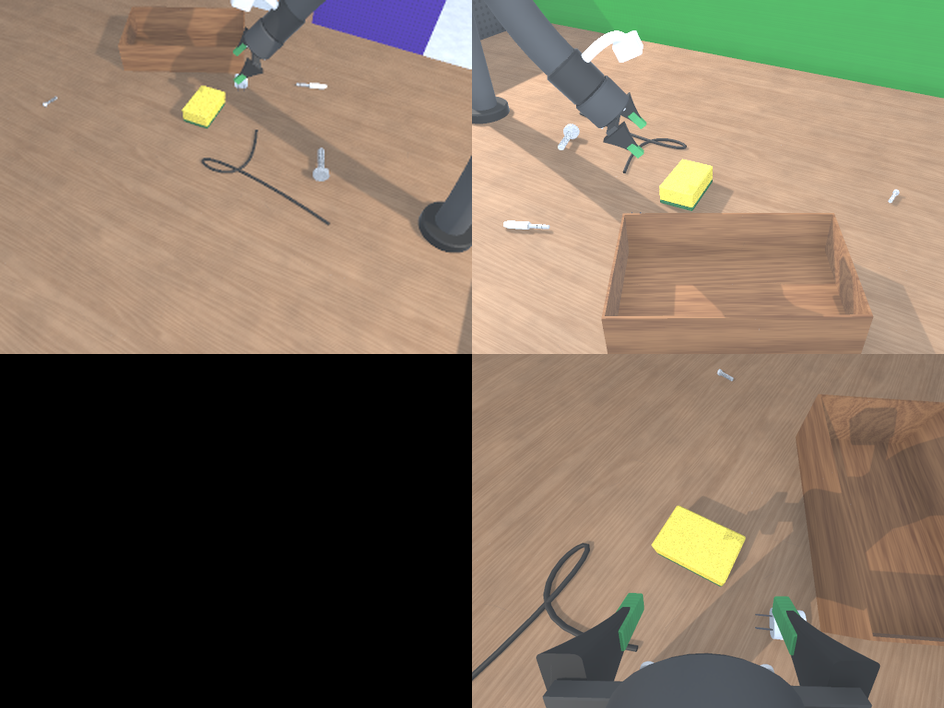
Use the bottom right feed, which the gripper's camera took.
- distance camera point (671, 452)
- 29.6 cm.
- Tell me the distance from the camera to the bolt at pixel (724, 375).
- 35.9 cm.
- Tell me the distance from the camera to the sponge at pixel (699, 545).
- 20.8 cm.
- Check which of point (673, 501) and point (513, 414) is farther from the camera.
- Point (513, 414).
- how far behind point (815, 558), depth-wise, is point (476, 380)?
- 12.1 cm.
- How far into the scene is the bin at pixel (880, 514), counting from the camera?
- 26.0 cm.
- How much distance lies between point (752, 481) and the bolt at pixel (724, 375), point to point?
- 23.0 cm.
